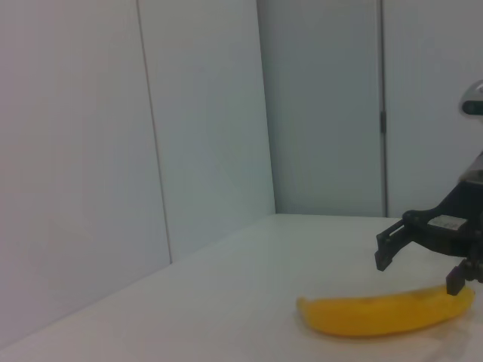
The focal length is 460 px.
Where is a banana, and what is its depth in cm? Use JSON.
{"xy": [377, 315], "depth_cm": 47.4}
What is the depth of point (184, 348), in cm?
50.0
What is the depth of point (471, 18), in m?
0.815
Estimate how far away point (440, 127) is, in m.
0.881
